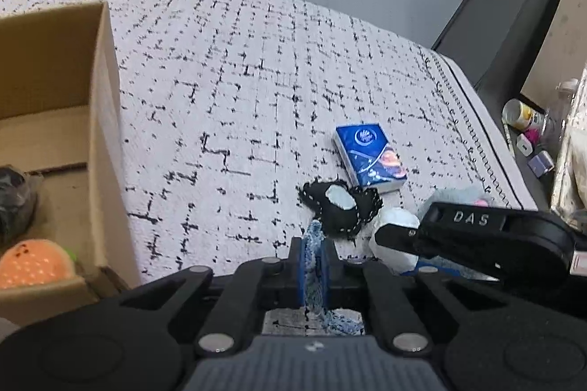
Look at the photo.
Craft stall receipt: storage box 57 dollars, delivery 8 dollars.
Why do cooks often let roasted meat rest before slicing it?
Resting helps the meat keep more of its juices when it is cut.
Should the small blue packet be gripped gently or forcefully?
Gently
Which is further into the scene, the item at <340, 203> or the patterned bedspread at <228, 70>?
The patterned bedspread.
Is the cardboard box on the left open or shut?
The cardboard box is open at the top.
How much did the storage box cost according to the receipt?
The storage box cost 57 dollars.
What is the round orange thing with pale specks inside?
The cardboard box
Where along the depth axis is the blue tissue pack at <369, 156>, counting from the camera?
12.2 in.
How long would the blue tissue pack at <369, 156> be if I held it up to a ruler?
3.0 in.
